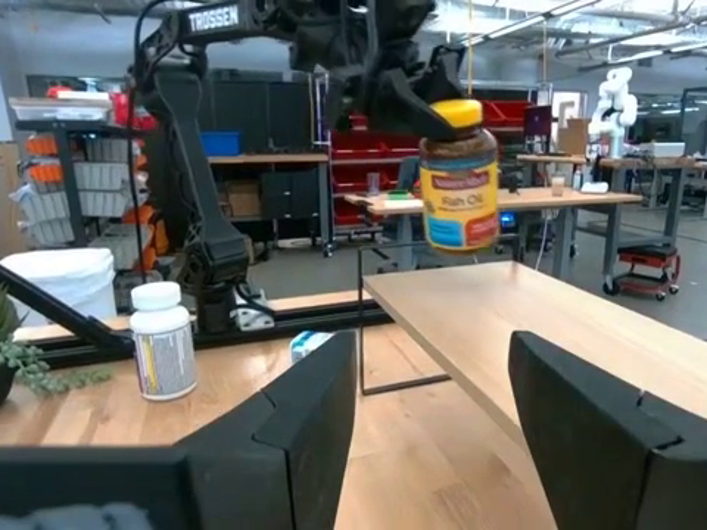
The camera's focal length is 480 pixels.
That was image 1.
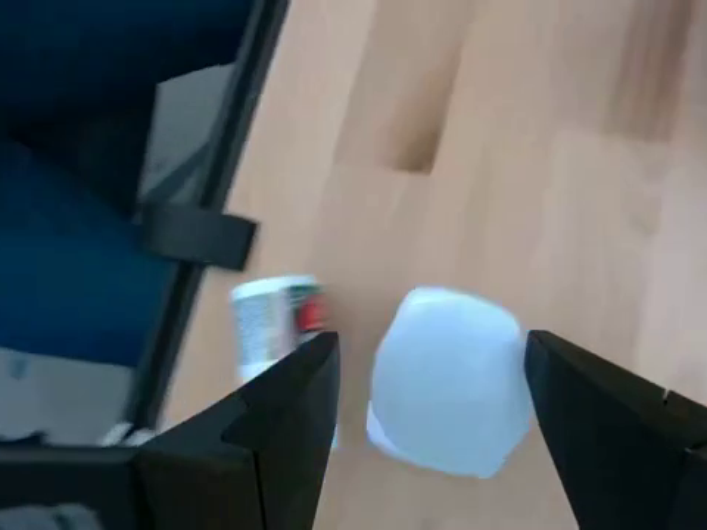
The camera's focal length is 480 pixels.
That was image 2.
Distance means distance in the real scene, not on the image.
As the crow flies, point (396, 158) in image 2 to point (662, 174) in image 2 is 0.11 m.
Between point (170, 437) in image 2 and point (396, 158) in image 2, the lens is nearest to point (170, 437) in image 2.
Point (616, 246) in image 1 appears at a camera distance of 3.32 m.
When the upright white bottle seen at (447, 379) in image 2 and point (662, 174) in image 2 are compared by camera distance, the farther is point (662, 174) in image 2.
